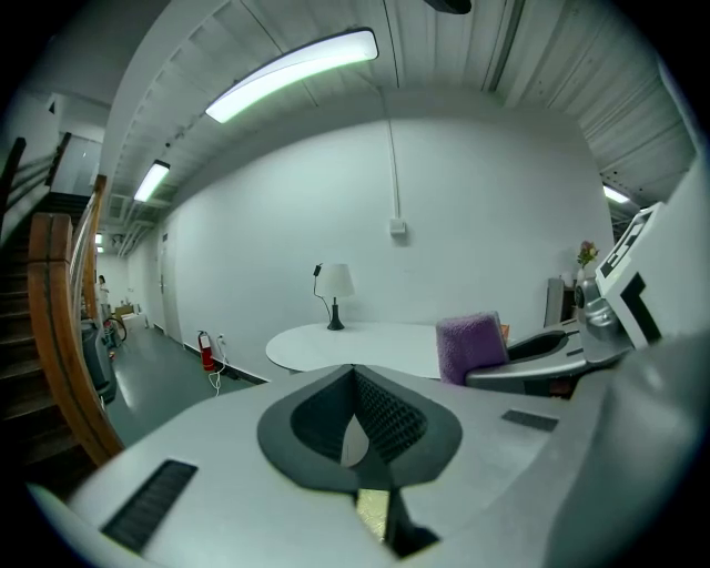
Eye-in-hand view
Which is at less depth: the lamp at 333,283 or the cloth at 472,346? the cloth
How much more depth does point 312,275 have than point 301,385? 1037 mm
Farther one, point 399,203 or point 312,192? point 312,192
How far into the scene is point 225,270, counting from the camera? 1378 mm
